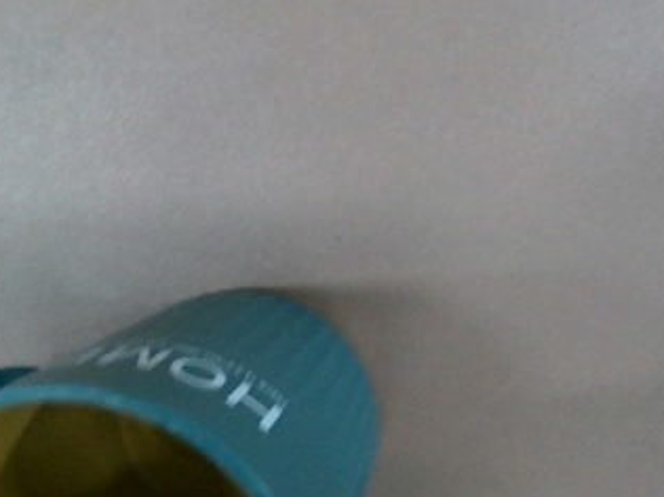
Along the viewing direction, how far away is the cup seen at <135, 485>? 22 centimetres
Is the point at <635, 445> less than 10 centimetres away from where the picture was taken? no
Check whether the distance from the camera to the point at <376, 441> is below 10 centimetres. no
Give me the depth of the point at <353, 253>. 22 centimetres
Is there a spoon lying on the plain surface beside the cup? No, there is no spoon visible on the surface.
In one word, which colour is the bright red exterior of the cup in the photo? Teal
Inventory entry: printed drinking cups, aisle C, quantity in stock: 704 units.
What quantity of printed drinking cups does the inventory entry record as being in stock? The inventory entry records 704 units in stock.
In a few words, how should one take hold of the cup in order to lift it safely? Gently, around its outer wall.
